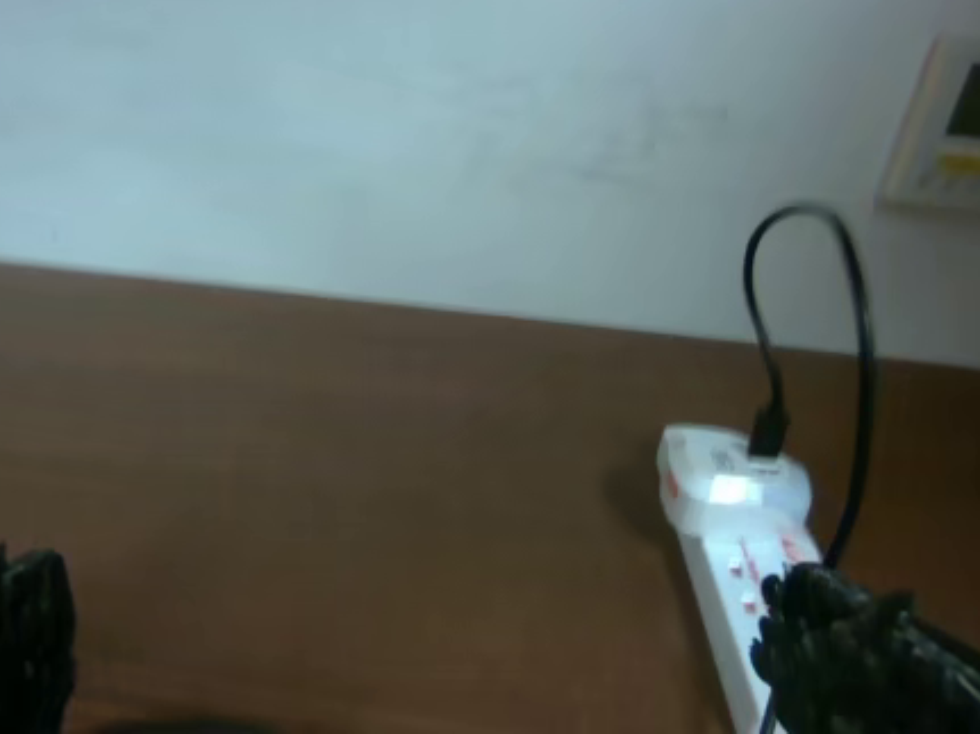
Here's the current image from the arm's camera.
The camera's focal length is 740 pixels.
fingertips to the white plug block near x=737, y=496 along approach axis (mm) = 227
the white plug block near x=737, y=496 left-right offset (mm) = 152 to the right
